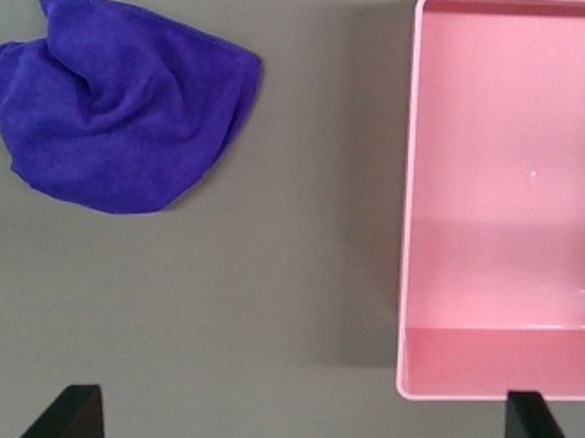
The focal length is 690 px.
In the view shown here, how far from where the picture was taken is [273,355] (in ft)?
2.176

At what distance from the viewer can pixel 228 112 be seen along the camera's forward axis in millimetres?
576

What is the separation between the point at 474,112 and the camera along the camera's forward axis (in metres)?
0.571

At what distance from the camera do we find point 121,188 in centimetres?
57.9

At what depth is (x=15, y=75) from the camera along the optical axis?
553mm

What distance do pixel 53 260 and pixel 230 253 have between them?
15.9 cm

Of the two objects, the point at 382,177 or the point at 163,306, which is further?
the point at 163,306

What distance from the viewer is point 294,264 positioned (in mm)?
630

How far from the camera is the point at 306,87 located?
1.885 feet

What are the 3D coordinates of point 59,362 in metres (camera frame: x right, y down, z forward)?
(-0.217, 0.134, 0.678)

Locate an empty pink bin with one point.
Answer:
(407,258)

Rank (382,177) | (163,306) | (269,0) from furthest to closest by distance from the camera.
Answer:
(163,306) → (382,177) → (269,0)

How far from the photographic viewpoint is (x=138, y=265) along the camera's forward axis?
0.640 m

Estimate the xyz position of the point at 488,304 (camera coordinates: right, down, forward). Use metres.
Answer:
(0.183, 0.079, 0.631)

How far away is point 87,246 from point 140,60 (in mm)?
183

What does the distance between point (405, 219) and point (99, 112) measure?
0.258 metres

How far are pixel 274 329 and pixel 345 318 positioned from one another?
67 mm

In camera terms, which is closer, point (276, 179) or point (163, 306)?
point (276, 179)
